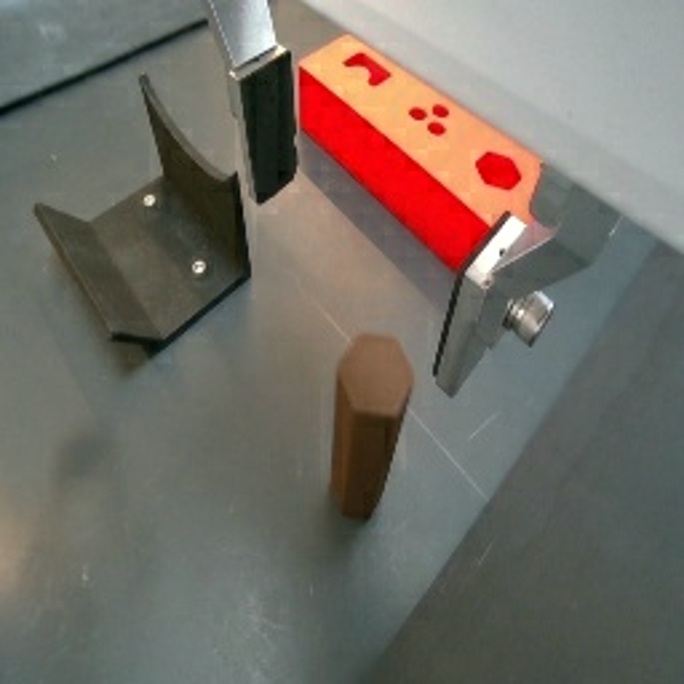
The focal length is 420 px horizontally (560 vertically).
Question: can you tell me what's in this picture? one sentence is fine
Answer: a robot gripper's two fingers hang over a grey surface with a brown hexagonal peg standing up, a black cradle-shaped holder and a red and orange block with shaped holes.

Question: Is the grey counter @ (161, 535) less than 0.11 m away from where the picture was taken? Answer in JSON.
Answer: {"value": false}

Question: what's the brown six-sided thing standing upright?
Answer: it's a hexagonal peg.

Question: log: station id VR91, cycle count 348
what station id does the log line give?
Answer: the station id in the log is VR91.

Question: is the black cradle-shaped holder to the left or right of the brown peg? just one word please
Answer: left

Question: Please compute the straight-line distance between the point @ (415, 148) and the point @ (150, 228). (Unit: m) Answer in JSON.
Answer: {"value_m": 0.22}

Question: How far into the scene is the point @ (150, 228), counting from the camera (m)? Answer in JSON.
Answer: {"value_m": 0.34}

